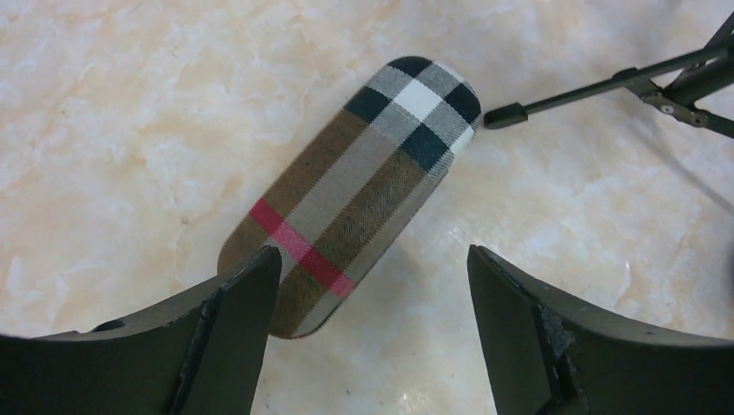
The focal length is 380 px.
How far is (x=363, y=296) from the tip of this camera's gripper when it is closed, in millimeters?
58

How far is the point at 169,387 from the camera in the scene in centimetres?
6.9

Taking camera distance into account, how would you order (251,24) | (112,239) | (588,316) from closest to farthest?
(588,316) → (112,239) → (251,24)

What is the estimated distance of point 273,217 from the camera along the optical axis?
17.2 cm

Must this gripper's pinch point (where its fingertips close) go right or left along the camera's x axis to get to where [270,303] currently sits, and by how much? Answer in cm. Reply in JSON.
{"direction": "left", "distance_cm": 3.7}

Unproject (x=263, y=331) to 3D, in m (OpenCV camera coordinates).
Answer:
(-0.038, 0.043, 0.128)

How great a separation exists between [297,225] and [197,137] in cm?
9.2

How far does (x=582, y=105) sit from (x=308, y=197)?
0.170 m

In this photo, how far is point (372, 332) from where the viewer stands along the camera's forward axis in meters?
0.197

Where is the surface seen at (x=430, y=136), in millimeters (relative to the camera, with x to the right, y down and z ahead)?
(27, -33, 175)

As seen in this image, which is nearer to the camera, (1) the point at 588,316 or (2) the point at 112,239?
(1) the point at 588,316

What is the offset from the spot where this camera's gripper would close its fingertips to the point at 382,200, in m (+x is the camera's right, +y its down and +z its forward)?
(0.004, -0.023, 0.021)

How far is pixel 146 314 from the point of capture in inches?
3.21

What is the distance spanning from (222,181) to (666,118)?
0.260 metres

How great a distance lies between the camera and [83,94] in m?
0.214

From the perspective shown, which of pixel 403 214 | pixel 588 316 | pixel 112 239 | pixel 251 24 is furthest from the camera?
pixel 251 24

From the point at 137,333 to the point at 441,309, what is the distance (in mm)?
159

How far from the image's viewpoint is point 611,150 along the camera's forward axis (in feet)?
0.705

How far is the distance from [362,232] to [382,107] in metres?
0.060

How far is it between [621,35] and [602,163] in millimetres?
84

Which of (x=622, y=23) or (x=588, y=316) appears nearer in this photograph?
(x=588, y=316)

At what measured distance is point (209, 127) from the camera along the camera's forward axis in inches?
8.37

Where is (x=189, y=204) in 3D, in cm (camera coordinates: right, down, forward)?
(-10.2, -0.2, 20.6)

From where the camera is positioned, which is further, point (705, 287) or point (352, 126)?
point (705, 287)

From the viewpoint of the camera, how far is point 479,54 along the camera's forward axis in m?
0.223

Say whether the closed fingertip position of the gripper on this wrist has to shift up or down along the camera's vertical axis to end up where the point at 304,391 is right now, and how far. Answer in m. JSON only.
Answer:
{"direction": "down", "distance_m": 0.075}

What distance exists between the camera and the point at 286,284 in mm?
165
